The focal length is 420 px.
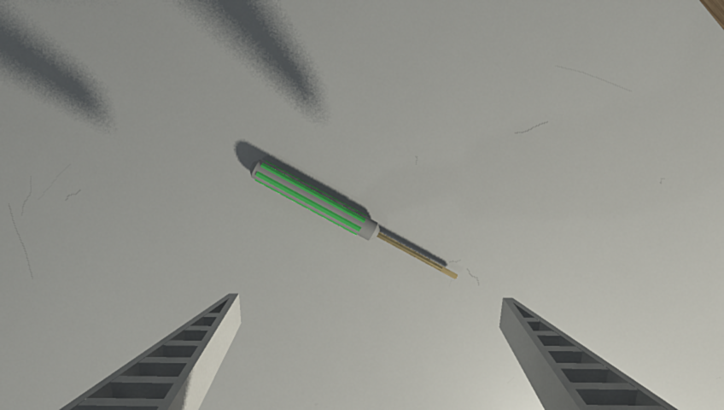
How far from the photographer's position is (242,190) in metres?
0.232

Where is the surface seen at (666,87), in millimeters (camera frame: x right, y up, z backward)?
(178, 69, -243)

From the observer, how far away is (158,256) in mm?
231

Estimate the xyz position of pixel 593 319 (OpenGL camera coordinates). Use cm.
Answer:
(13.8, -6.8, -24.7)

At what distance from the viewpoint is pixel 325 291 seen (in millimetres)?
237

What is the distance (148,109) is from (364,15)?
0.427 ft

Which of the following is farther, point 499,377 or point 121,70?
point 499,377

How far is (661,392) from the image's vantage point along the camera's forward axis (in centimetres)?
25.2

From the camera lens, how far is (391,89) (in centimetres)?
23.4

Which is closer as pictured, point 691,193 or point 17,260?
point 17,260

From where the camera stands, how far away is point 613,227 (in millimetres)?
245

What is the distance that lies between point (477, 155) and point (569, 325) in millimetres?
115

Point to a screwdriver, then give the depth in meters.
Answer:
[328, 207], 0.223 meters

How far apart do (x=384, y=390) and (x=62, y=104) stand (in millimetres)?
239

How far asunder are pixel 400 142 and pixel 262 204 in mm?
86

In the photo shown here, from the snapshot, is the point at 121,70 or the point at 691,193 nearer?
the point at 121,70

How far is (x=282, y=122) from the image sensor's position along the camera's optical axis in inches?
9.12

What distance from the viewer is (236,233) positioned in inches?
9.17
